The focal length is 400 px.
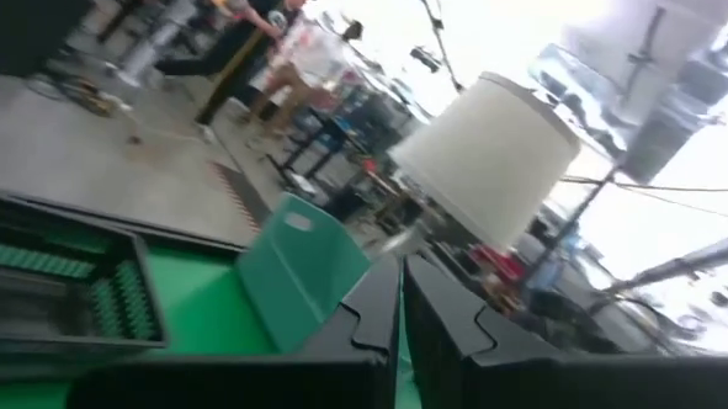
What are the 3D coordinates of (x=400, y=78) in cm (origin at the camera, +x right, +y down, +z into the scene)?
(39.2, -134.3, 422.8)

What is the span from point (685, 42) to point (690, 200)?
1.287 m

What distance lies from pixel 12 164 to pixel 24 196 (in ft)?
5.766

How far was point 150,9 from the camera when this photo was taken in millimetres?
3232

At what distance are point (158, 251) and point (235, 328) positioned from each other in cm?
11.9

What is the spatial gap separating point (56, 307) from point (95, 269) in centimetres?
3.8

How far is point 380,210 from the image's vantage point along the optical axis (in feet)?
12.194

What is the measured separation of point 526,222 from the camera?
624 mm

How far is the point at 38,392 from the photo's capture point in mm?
239

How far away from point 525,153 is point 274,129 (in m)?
4.253

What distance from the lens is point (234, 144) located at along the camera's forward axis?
4277 millimetres

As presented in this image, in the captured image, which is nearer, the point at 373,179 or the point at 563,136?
the point at 563,136

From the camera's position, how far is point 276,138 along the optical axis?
4.628 metres

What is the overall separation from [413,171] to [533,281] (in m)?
0.612

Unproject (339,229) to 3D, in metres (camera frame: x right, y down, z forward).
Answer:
(-0.040, 0.041, 0.649)

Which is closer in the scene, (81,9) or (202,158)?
(81,9)

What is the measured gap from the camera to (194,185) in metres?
2.805

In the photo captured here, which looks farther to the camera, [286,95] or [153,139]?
[286,95]

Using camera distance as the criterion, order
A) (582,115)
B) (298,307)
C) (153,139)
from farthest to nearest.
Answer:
(582,115)
(153,139)
(298,307)

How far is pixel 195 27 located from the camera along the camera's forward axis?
3596 mm

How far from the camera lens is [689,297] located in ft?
10.769

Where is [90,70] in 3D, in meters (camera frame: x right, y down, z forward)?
(-1.938, -0.948, 2.800)

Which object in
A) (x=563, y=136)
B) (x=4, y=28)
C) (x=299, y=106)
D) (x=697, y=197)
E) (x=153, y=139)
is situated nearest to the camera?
(x=563, y=136)
